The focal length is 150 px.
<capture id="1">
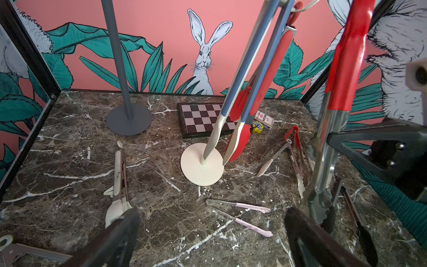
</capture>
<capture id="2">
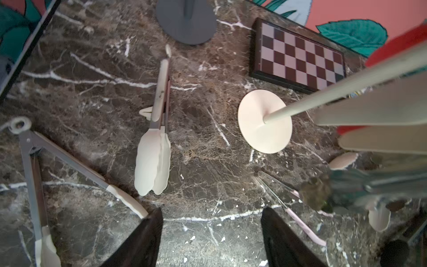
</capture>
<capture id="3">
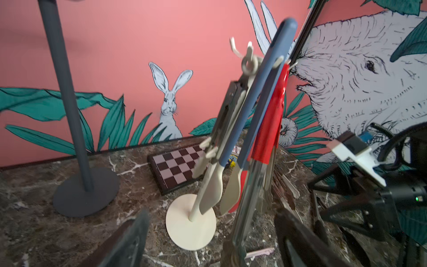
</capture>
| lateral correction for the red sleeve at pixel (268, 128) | 0.07 m right |
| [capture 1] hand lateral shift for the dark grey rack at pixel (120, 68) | 0.22 m left |
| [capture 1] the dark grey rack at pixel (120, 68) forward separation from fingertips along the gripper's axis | 0.34 m |
